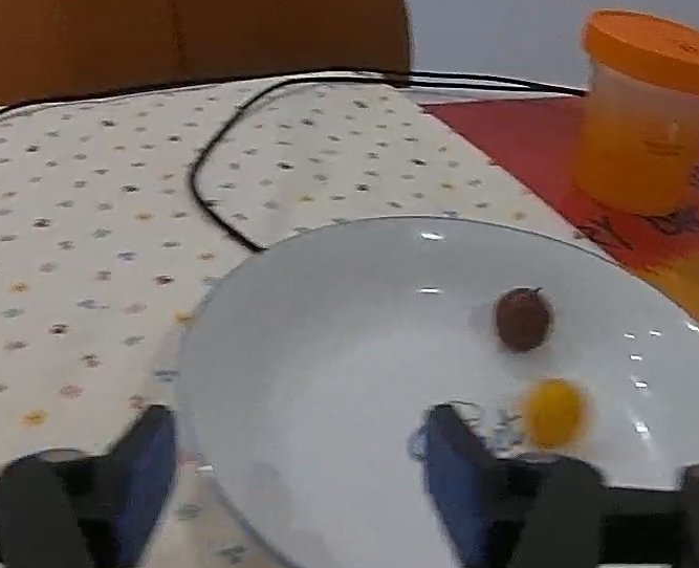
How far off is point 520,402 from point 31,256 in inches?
9.15

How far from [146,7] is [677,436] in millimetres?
570

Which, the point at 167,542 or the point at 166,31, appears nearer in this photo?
the point at 167,542

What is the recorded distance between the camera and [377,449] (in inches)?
10.87

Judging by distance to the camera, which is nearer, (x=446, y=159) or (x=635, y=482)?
(x=635, y=482)

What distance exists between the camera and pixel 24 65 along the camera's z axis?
514mm

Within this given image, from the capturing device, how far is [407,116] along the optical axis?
1.773 feet

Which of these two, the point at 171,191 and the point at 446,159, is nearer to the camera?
the point at 171,191

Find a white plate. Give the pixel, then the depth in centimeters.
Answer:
(313, 356), 30.1 centimeters

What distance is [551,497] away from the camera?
0.093 metres

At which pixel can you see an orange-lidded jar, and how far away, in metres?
(654,110), 0.427 metres

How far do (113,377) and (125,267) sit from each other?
3.03 inches

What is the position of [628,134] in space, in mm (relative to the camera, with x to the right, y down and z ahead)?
(169, -88, 444)

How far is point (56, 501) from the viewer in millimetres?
86

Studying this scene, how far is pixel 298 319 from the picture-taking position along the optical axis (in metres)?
0.304

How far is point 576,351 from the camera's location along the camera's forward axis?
0.322m

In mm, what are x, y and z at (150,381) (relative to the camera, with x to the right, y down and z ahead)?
(-77, 38, 294)

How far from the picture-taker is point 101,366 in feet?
0.973

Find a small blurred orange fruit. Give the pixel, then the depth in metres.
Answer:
(554, 411), 0.274 metres

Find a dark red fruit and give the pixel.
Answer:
(523, 317)
